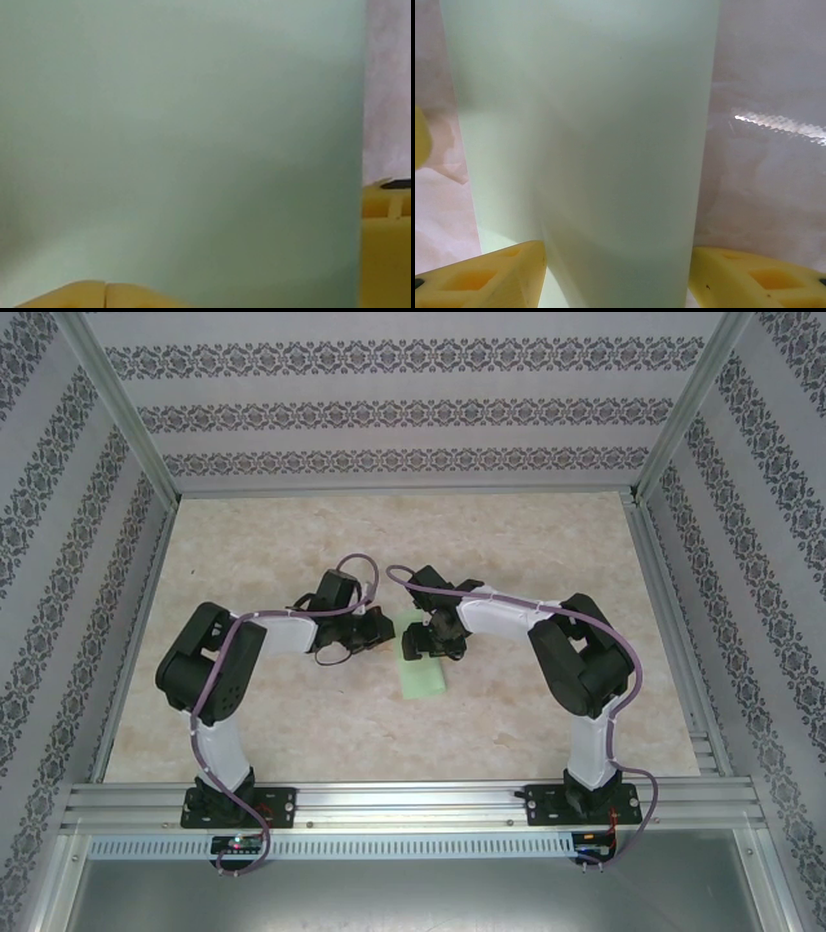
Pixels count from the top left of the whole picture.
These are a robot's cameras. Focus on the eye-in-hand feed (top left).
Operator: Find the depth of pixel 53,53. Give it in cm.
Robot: Approximately 9.0 cm
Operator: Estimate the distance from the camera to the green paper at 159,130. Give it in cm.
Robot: Approximately 10.3 cm
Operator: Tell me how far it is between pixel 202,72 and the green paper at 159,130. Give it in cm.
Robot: Approximately 1.2 cm
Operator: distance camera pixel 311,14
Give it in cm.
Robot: Approximately 10.9 cm
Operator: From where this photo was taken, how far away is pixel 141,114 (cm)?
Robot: Approximately 10.1 cm
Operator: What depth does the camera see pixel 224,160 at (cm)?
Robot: Approximately 11.1 cm
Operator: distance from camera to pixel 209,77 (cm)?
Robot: Approximately 10.4 cm
